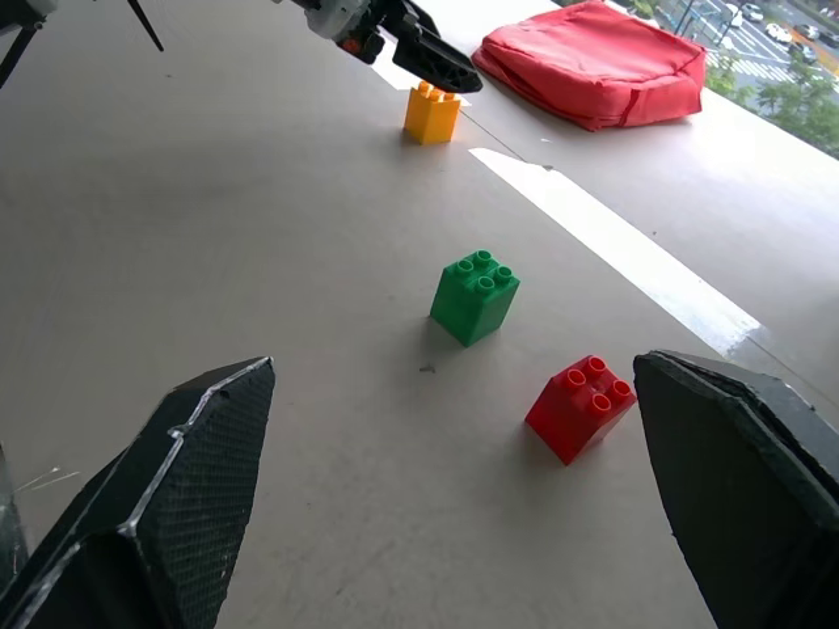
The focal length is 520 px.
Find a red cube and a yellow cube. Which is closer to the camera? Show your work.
Red cube: pixel (584, 400), depth ≈ 22.6 cm
Yellow cube: pixel (433, 108), depth ≈ 40.4 cm
Comparison: 22.6 < 40.4
Answer: red cube
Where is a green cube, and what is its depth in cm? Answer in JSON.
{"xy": [476, 291], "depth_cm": 26.4}
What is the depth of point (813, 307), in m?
0.366
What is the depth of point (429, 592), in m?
0.197
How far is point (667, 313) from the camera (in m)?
0.334
